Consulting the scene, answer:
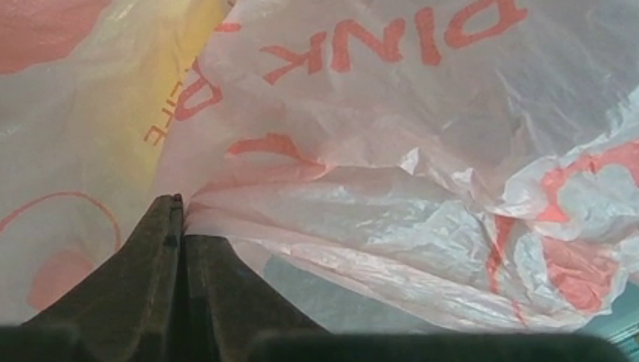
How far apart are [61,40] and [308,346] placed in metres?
0.201

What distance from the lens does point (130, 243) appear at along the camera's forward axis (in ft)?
0.356

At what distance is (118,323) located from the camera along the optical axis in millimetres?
77

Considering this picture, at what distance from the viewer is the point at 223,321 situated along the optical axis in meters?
0.080

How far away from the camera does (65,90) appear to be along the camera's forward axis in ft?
0.693

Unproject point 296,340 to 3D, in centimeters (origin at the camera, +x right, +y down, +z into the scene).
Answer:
(-0.1, 0.8, 3.5)

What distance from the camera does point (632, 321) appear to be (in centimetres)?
88.5

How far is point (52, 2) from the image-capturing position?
20.2cm

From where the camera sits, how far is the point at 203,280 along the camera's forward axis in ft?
0.308

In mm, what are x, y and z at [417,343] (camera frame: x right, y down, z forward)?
(5, 8, 36)

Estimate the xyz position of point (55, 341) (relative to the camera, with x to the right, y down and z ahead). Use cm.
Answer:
(-1.4, 0.9, 3.4)

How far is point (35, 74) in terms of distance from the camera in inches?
8.17

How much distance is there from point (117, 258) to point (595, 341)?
0.078 meters

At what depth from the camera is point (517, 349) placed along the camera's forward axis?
0.036 metres
